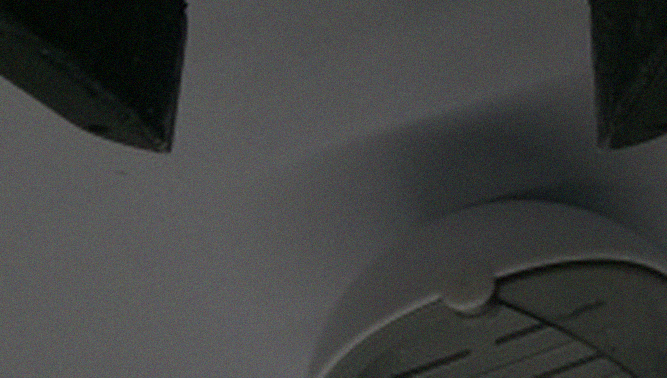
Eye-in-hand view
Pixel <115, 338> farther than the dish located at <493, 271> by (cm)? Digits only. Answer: 11.2
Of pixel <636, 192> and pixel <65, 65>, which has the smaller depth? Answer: pixel <65, 65>
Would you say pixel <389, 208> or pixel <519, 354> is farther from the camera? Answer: pixel <389, 208>
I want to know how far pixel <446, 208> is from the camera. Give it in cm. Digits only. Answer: 17.5
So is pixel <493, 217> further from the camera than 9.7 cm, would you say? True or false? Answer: true
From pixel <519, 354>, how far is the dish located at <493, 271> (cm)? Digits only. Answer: 4.0
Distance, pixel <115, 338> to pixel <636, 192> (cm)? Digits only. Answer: 16.6
